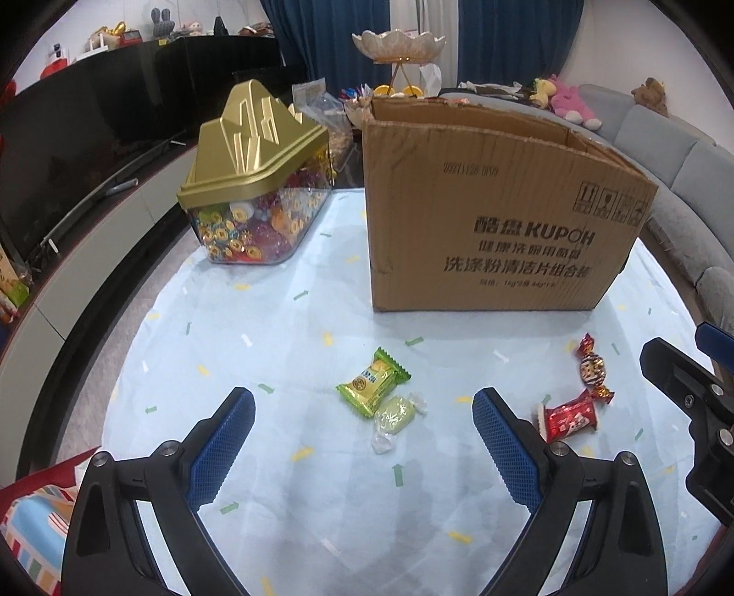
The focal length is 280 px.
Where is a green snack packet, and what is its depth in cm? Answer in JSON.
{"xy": [378, 379], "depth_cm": 18.2}
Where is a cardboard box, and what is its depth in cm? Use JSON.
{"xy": [493, 210], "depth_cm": 15.3}
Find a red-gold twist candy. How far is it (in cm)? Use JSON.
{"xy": [592, 369], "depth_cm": 16.7}
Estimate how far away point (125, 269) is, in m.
0.82
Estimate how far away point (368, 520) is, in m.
0.13
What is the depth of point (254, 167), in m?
0.22
